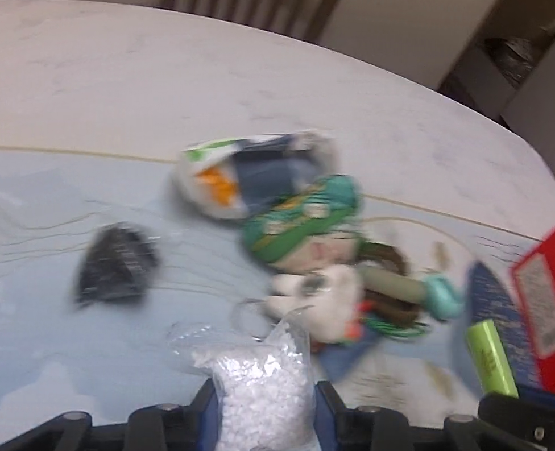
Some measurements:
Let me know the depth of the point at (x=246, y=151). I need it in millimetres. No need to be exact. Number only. 271
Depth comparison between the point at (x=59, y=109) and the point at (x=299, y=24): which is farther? point at (x=299, y=24)
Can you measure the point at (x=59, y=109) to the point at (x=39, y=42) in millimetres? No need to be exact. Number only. 136
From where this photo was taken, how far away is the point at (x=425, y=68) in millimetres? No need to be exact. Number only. 1310
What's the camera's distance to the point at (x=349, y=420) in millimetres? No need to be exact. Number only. 100
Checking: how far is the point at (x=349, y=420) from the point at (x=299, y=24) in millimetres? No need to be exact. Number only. 1135
